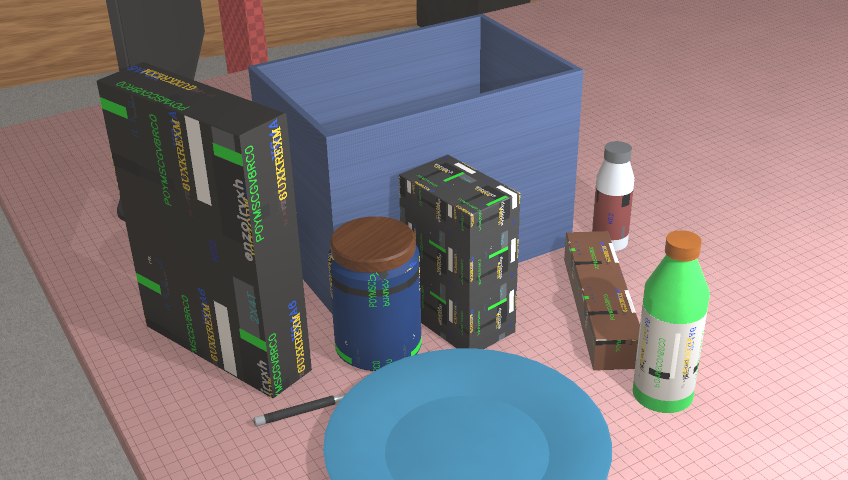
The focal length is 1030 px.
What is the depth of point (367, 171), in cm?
101.3
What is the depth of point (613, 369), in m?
1.017
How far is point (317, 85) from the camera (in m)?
1.165
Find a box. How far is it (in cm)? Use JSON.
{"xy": [602, 300], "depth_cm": 105.1}
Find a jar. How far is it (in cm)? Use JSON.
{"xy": [375, 292], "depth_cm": 96.5}
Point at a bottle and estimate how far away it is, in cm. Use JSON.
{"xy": [672, 327], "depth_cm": 91.1}
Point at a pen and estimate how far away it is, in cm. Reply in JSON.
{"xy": [296, 410], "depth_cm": 96.6}
